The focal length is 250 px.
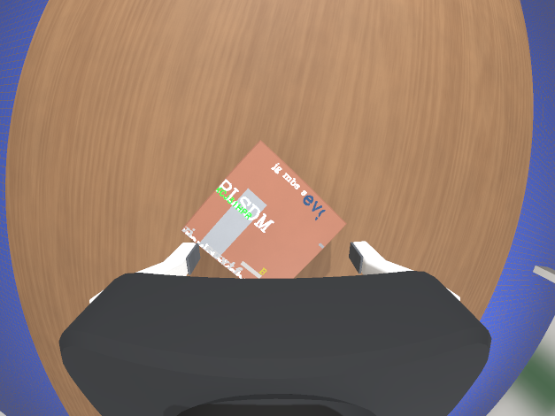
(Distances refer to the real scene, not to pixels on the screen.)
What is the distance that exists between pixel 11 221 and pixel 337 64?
0.393 meters

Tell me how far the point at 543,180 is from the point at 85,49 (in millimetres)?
2498

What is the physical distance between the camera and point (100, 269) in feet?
0.651

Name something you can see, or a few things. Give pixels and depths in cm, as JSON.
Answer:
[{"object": "box", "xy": [264, 219], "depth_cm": 16.9}]

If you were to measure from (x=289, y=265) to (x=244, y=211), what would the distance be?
52 millimetres

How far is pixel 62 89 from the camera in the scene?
0.159 metres

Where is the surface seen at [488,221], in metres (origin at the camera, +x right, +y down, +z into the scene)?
(0.270, 0.018, 0.239)

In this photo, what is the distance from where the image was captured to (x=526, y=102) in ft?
0.706

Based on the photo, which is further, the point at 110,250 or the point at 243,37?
the point at 110,250

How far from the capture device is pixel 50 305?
199 millimetres

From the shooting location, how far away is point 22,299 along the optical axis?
192 millimetres

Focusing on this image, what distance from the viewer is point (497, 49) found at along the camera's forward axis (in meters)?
0.195

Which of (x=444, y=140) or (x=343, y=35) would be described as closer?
(x=343, y=35)

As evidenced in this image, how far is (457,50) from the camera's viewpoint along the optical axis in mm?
192

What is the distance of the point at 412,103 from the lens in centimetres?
20.0

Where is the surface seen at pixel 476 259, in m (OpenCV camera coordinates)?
(0.260, 0.068, 0.248)

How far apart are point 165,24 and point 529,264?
102.24 inches
